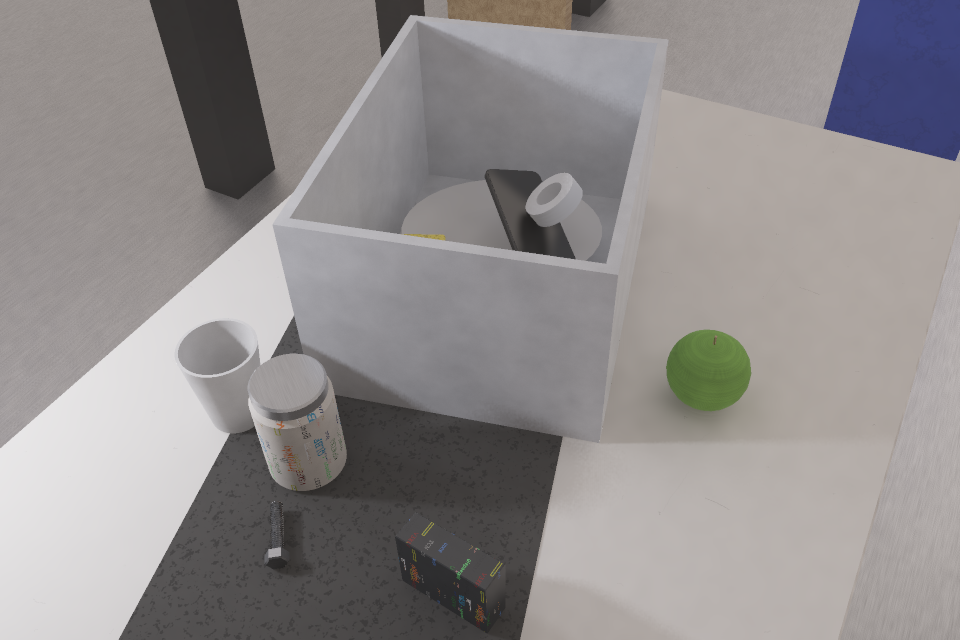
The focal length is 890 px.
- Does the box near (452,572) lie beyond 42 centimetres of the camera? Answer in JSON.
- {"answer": true}
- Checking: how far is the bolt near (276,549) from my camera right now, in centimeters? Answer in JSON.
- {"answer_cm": 77.6}
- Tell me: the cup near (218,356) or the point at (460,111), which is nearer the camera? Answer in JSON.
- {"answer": "cup near (218,356)"}
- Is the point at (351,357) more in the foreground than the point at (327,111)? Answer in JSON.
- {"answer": true}
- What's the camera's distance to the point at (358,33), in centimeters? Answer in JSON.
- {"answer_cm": 323.1}
